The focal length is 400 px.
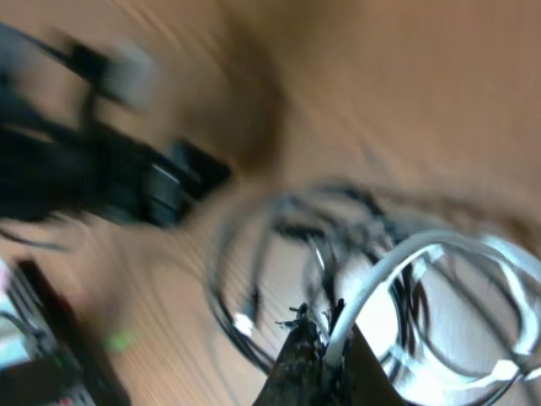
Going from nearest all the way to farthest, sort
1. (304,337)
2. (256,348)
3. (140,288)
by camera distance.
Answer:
(304,337) < (256,348) < (140,288)

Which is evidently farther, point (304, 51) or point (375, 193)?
point (304, 51)

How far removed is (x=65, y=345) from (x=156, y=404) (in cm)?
15.8

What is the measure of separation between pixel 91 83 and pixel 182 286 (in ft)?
0.691

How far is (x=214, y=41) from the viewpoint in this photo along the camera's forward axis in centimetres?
39.5

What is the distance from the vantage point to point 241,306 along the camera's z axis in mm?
368

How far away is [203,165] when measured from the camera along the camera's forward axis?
325mm

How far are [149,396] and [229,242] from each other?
0.212 meters

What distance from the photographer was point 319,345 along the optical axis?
76mm

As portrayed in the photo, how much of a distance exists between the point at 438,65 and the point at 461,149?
6.0 cm

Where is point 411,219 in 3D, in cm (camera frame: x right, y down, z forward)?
(9.8, 1.2, 26.9)

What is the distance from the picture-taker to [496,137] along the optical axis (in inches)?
9.28

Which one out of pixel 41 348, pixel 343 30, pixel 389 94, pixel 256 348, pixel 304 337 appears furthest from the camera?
pixel 41 348

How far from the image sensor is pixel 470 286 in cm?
24.4

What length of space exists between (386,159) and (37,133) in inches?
9.14

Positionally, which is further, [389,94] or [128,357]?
[128,357]

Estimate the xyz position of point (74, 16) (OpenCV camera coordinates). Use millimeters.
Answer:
(-261, -251, 566)

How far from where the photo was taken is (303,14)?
1.083 feet

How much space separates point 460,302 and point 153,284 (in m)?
0.322

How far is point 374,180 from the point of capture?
0.288 metres

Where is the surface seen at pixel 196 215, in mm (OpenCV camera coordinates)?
(-73, 13, 408)

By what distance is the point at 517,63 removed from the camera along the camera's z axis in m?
0.229

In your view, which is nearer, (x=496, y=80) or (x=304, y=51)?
(x=496, y=80)
